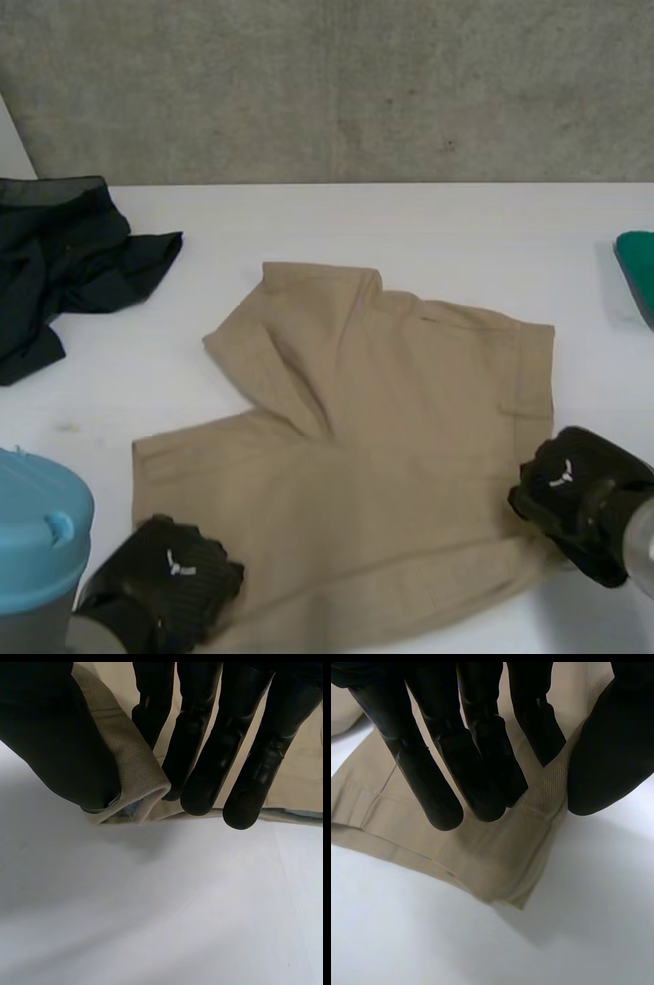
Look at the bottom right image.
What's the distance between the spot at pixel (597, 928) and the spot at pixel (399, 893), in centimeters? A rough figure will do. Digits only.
15
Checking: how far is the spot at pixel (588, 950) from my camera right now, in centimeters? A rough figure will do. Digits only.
17
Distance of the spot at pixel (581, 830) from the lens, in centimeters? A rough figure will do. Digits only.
20
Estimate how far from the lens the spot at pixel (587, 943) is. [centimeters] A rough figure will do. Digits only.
17
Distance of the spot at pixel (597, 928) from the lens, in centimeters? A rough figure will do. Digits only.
17
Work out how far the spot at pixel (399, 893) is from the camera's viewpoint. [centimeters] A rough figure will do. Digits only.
22
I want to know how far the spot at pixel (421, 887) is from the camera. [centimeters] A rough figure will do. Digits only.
22
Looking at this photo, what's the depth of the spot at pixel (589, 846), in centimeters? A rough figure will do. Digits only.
19
